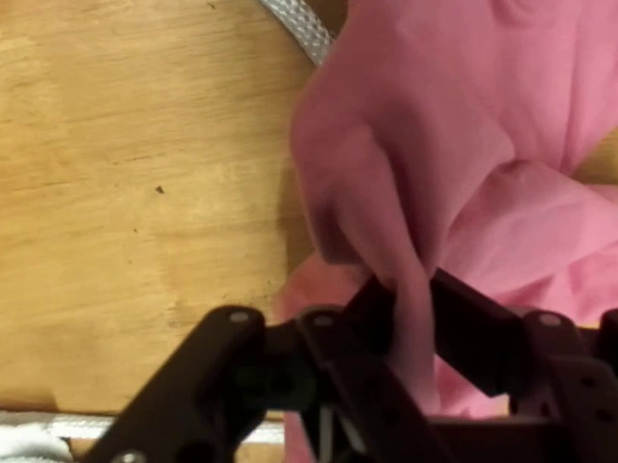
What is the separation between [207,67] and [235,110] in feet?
0.078

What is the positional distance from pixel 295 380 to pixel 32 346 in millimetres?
270

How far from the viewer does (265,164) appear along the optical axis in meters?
0.282

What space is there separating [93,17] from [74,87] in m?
0.035

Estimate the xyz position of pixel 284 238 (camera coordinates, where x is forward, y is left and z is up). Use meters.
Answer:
(0.303, 0.013, -0.004)

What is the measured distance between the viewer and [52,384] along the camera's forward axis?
13.55 inches

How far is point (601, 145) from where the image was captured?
286 millimetres

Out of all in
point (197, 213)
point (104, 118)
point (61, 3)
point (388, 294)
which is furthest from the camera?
point (197, 213)

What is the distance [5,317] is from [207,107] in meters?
0.175

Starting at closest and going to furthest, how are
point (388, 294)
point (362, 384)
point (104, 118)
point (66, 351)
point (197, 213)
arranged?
point (362, 384) → point (388, 294) → point (104, 118) → point (197, 213) → point (66, 351)

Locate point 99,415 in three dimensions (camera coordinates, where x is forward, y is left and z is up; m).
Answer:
(0.357, 0.134, -0.118)

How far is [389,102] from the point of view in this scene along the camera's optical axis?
15.7 cm

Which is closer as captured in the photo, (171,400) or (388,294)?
(171,400)

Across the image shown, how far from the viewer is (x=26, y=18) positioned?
24.6 centimetres

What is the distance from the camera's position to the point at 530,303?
0.938 feet

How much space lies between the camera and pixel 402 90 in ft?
0.511

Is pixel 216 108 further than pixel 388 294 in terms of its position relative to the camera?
Yes

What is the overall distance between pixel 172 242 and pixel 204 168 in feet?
0.156

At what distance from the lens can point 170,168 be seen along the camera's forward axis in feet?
0.923

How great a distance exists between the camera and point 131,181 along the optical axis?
0.284 m

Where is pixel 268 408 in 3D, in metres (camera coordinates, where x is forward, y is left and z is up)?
(0.118, 0.009, -0.038)

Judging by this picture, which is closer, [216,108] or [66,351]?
[216,108]
